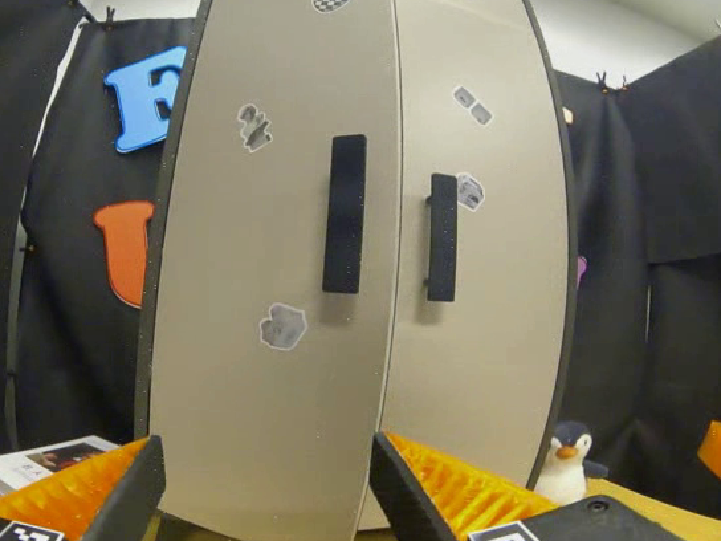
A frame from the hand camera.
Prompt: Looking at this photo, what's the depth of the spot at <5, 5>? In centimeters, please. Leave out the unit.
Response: 51.6

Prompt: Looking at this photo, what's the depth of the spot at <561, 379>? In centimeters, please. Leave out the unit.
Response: 46.4

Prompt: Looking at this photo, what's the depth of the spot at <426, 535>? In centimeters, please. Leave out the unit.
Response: 9.1

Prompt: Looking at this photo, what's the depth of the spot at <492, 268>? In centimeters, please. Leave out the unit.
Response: 44.2

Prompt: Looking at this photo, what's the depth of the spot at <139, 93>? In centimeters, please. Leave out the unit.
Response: 92.9

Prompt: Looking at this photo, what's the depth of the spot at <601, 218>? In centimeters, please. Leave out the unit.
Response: 104.6

